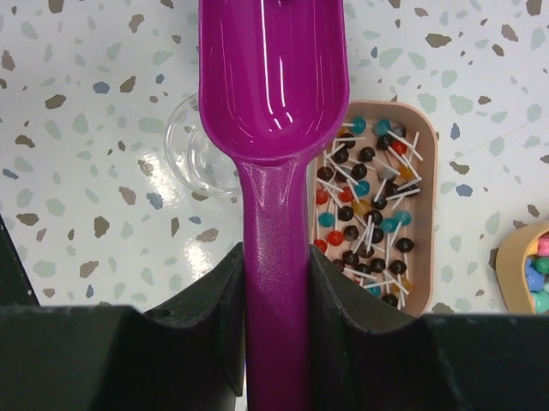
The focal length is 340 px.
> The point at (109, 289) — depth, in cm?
31.0 cm
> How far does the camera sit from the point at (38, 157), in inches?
12.4 in
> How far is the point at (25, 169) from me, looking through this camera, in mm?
315 mm
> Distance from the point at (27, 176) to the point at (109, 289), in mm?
133 mm
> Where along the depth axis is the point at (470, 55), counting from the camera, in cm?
32.5 cm
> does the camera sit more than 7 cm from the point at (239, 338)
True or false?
true
